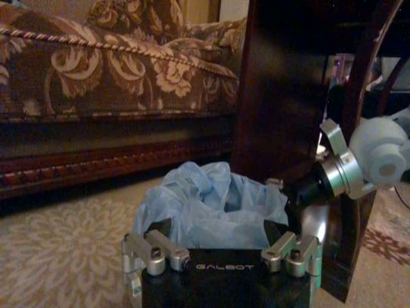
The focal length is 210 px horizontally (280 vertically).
Find the depth of the spot at pixel x=202, y=99.

roughly 100.9 centimeters

Would you say the spot at pixel x=385, y=266 or the spot at pixel x=345, y=166 is farther from the camera?

the spot at pixel x=385, y=266

Which one is less deep in the scene, the spot at pixel x=59, y=233 or the spot at pixel x=264, y=90?

the spot at pixel x=59, y=233

The spot at pixel x=334, y=272 is how far from the spot at pixel x=59, y=233?

roughly 81.3 centimeters

Not the pixel distance, the real one: how far is the spot at pixel x=345, y=166 from the spot at pixel x=85, y=248?

roughly 67.9 centimeters

Is distance camera to the spot at pixel x=85, y=248 smaller than 90 centimeters?

yes

What's the range from the camera to the spot at pixel x=334, y=272?

roughly 58.5 centimeters

